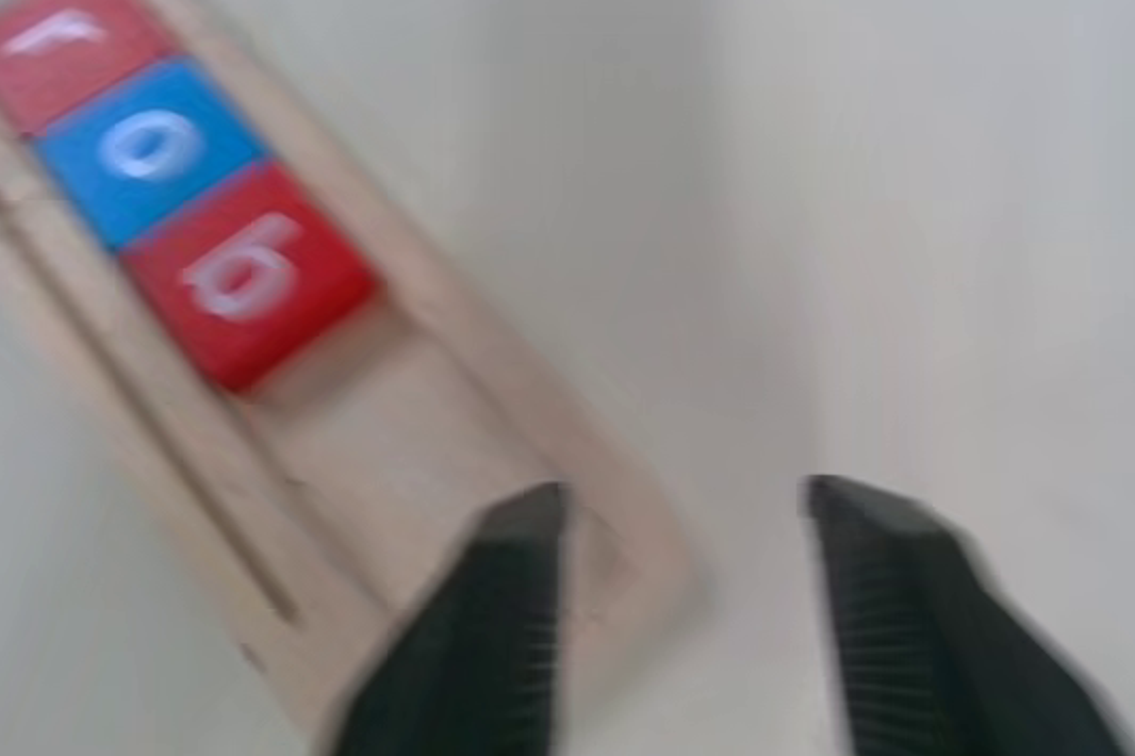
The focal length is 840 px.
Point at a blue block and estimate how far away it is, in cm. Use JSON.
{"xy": [160, 139], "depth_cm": 14.6}
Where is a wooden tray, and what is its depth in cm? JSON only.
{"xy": [322, 492], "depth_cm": 13.1}
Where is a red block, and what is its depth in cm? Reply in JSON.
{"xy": [245, 273], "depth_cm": 13.7}
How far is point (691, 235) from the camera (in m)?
0.16
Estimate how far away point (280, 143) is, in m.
0.15
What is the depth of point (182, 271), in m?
0.14
